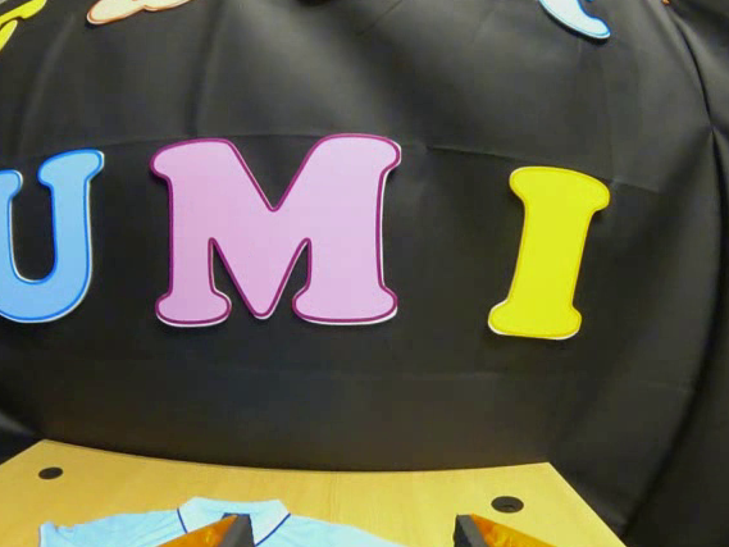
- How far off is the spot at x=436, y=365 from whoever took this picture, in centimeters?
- 63.2 cm.
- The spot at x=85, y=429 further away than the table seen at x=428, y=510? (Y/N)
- Y.
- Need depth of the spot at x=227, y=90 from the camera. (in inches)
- 21.4 in.
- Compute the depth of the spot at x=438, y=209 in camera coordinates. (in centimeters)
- 59.3 cm.
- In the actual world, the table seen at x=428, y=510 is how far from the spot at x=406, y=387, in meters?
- 0.232 m.
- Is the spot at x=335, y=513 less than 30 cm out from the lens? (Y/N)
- N.
